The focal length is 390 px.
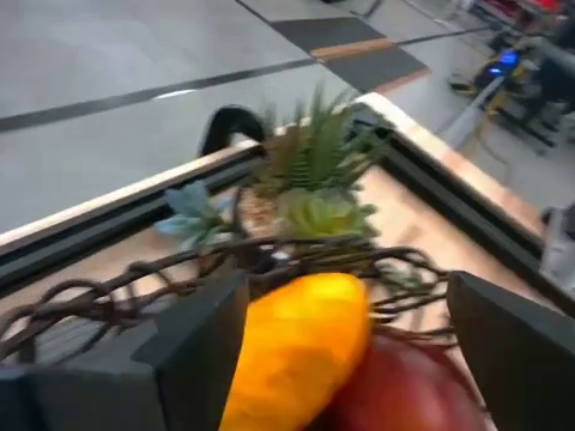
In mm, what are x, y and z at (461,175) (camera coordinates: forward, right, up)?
(519, 241, 55)

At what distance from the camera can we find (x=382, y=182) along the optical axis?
1.495 feet

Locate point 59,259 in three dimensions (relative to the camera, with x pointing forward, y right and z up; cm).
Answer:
(25.4, -14.4, -2.8)

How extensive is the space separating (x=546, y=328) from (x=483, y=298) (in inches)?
0.70

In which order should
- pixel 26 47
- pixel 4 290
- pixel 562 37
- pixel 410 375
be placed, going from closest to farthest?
pixel 410 375, pixel 4 290, pixel 562 37, pixel 26 47

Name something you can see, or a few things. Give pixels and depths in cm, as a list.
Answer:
- red apple (409, 389): 16.8 cm

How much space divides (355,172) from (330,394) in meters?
0.161

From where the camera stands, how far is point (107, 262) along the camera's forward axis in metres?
0.268

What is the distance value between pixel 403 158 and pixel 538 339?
17.01 inches

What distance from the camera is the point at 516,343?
0.072 m

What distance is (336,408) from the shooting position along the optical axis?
17.1 centimetres

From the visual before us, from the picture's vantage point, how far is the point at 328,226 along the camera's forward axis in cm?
24.7

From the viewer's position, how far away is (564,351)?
0.060 m

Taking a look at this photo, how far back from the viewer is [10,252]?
0.248 meters

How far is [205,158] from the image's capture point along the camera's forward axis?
34.9cm

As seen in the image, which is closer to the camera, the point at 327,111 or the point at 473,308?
the point at 473,308

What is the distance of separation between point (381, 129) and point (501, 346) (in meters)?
0.444

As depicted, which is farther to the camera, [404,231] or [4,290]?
[404,231]
